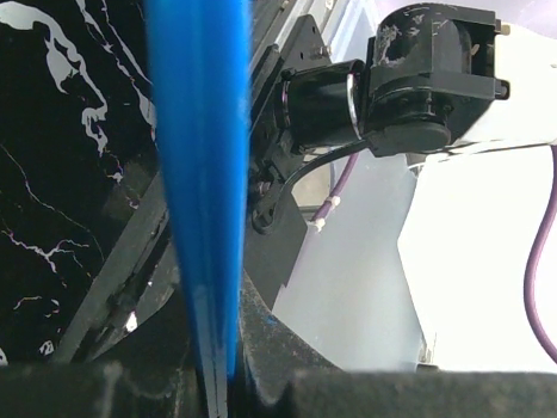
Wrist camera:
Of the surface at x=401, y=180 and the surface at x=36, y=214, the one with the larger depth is the surface at x=401, y=180.
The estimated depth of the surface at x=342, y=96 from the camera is 14.6 inches.
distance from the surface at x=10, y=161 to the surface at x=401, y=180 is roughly 22.6 inches
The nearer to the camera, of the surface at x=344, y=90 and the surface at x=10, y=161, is the surface at x=10, y=161.
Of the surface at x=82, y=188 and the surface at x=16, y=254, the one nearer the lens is the surface at x=16, y=254.
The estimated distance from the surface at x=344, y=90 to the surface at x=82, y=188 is 8.1 inches.
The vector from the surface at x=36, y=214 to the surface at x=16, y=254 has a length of 0.8 inches.
